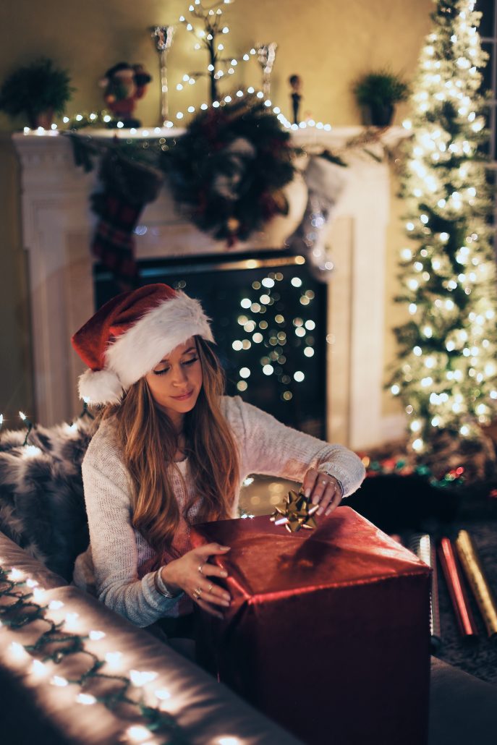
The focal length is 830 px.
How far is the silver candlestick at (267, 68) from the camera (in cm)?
391.0
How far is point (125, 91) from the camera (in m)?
3.523
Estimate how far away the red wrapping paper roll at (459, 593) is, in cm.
292.4
